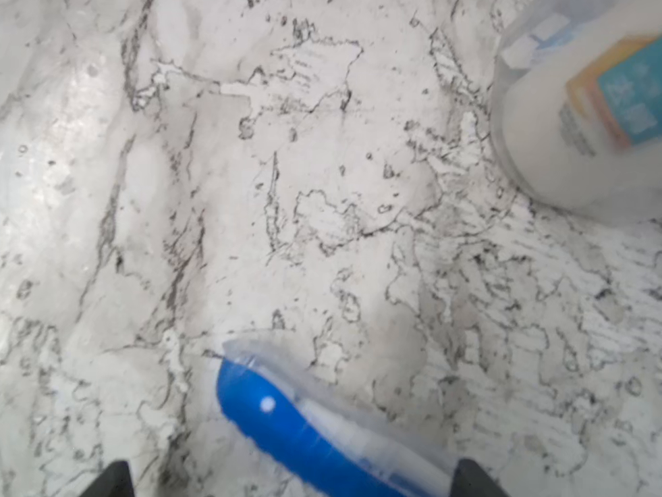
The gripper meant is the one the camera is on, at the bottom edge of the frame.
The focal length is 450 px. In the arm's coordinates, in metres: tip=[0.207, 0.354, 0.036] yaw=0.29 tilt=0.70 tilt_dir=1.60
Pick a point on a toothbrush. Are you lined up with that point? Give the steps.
Toothbrush: pixel (274, 423)
Going straight down, the gripper lands at: (289, 476)
Error right in the image ≈ -0.004 m
Error up in the image ≈ 0.012 m
Image right, in the arm's axes = (cos(yaw), sin(yaw)) = (cos(0.29), sin(0.29)) = (0.958, 0.286)
Image up, in the arm's axes = (-sin(yaw), cos(yaw)) = (-0.286, 0.958)
Move = error right * image right + error up * image up = -0.004 * (0.958, 0.286) + 0.012 * (-0.286, 0.958) = (-0.007, 0.010) m
New position = tip + move = (0.207, 0.354) + (-0.007, 0.010) = (0.200, 0.364) m
Distance to move = sqrt((-0.007)^2 + 0.010^2) = 0.012 m
Lined up (within 0.02 m)? 0.012 < 0.02, so yes
